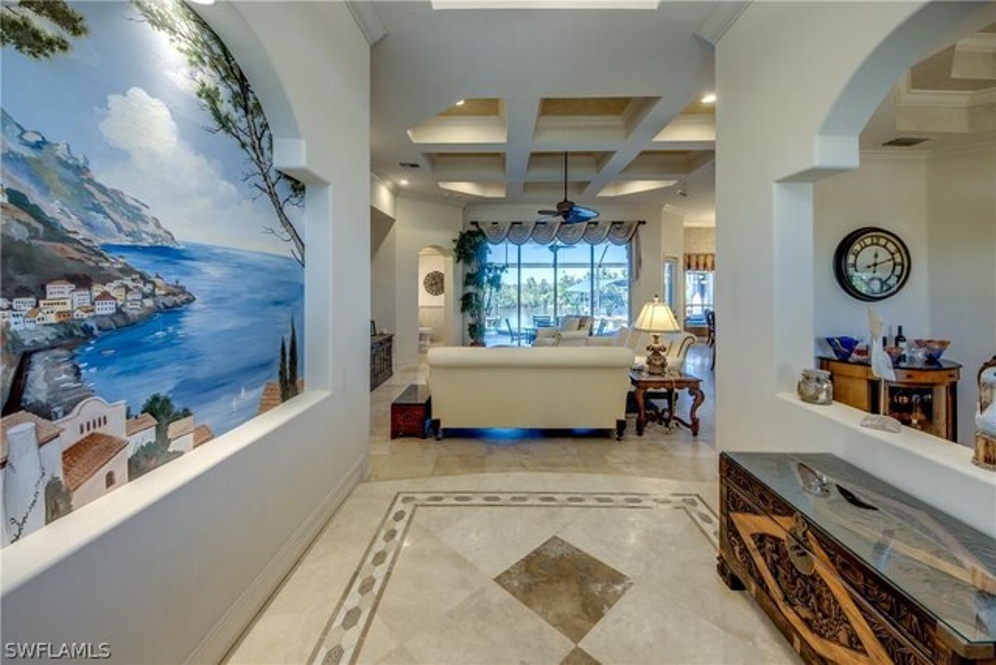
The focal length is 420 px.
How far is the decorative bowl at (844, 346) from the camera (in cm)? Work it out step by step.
Opposite edges: (826, 341), (859, 341)
Physical span: about 33.0 cm
Span in the image = 859 - 826 = 33 px
Depth = focal length * physical span / span in the image = 420 * 33.0 / 33 = 420.0 cm
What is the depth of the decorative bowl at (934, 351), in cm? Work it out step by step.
Opposite edges: (914, 342), (949, 342)
Physical span: about 29.9 cm
Span in the image = 949 - 914 = 35 px
Depth = focal length * physical span / span in the image = 420 * 29.9 / 35 = 358.8 cm
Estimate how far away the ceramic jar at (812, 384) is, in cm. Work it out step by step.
Opposite edges: (814, 368), (814, 404)
Physical span: about 18.3 cm
Span in the image = 404 - 368 = 36 px
Depth = focal length * physical span / span in the image = 420 * 18.3 / 36 = 213.5 cm
